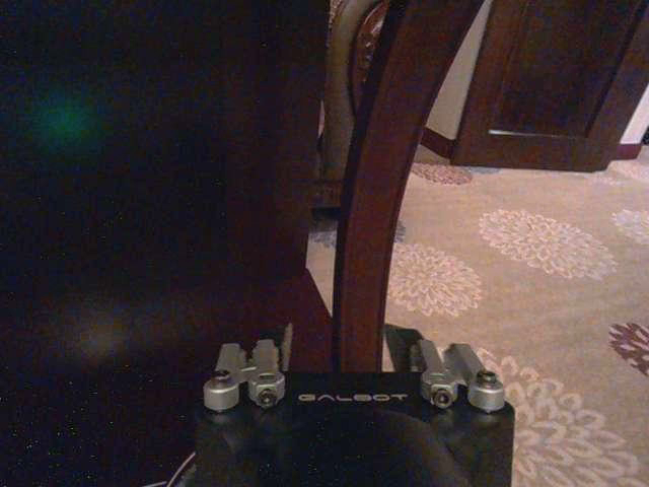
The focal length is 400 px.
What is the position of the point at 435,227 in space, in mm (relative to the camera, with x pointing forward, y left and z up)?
(1306, -381, 61)

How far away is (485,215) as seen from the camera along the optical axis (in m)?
1.431

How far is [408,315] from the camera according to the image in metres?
0.935

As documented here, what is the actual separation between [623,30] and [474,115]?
73.2cm

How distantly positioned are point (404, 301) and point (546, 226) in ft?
2.516

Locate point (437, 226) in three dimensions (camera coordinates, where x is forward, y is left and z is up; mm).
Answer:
(1314, -390, 65)

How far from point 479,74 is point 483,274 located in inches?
39.95

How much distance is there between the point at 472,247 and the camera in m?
1.231

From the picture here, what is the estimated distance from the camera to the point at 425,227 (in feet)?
4.255

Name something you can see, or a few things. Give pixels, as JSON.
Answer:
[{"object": "closed dark door", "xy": [553, 82]}, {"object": "curved table leg", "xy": [380, 183]}]

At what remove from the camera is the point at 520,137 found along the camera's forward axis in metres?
1.817

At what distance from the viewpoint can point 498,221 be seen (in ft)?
4.578

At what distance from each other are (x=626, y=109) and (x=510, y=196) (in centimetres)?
95.2

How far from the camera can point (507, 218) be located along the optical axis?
1.427 m

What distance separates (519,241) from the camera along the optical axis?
4.235 feet
